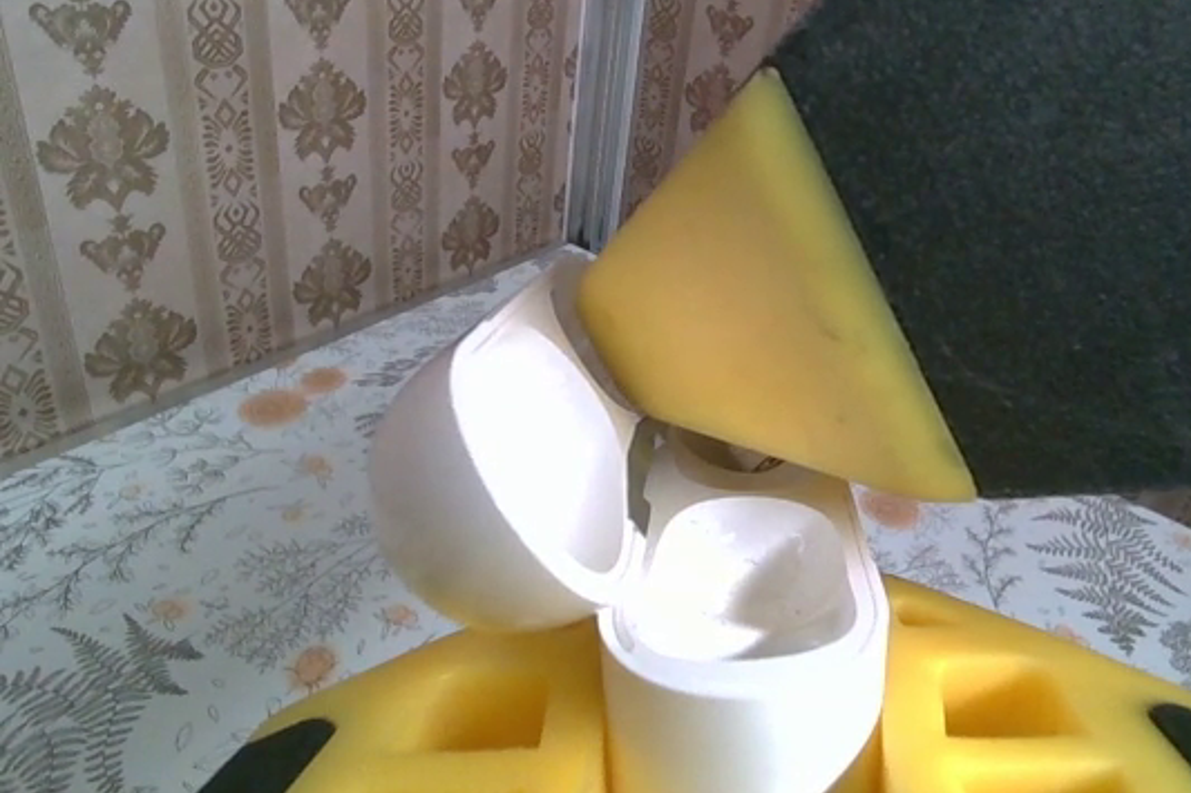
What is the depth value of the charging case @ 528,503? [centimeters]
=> 5.6 centimeters
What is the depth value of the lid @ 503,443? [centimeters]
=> 5.8 centimeters
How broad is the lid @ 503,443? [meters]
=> 0.020 meters
